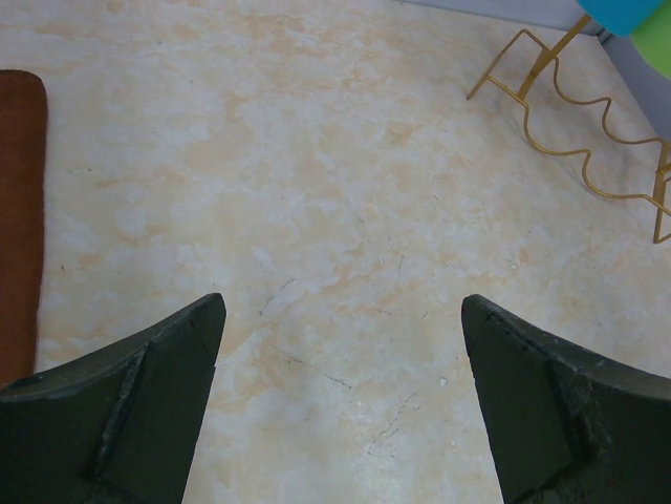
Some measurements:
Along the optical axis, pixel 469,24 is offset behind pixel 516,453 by 55.2 cm.
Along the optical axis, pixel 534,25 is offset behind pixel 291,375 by 40.6 cm.
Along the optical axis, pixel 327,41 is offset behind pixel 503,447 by 41.1 cm.
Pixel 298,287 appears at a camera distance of 37.1 cm.
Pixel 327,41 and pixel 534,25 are 45.7 cm apart.
